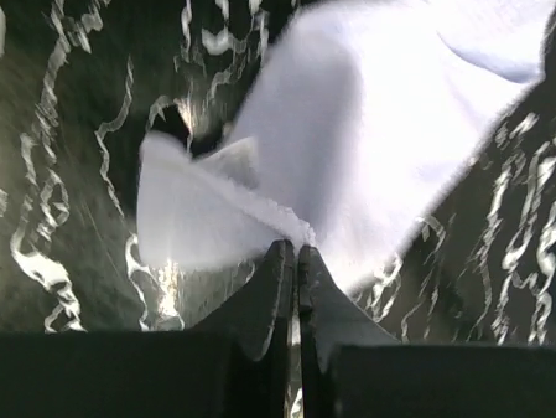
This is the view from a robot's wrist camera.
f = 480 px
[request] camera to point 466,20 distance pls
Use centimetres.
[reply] About 32.0 cm.
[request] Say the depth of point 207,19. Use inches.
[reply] About 10.1 in.
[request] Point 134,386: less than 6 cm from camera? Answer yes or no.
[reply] Yes.
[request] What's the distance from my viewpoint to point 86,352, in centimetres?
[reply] About 3.5 cm.
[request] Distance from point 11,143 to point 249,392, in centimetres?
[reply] About 23.5 cm.
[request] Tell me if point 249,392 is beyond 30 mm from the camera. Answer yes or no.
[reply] Yes.
